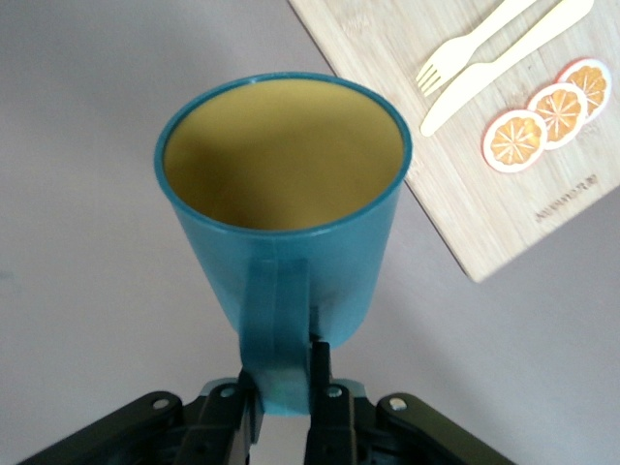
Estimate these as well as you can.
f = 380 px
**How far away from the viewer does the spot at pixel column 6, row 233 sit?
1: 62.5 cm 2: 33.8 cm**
2

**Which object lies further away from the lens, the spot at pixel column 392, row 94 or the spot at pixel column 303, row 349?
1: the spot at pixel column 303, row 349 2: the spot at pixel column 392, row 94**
2

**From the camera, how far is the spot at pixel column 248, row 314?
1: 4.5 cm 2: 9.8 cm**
2

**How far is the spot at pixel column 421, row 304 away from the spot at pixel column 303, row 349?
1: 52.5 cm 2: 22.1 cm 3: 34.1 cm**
3

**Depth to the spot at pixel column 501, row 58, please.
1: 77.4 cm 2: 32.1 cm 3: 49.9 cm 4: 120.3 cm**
2

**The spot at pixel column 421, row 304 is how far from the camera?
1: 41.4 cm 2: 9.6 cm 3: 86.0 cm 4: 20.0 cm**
1

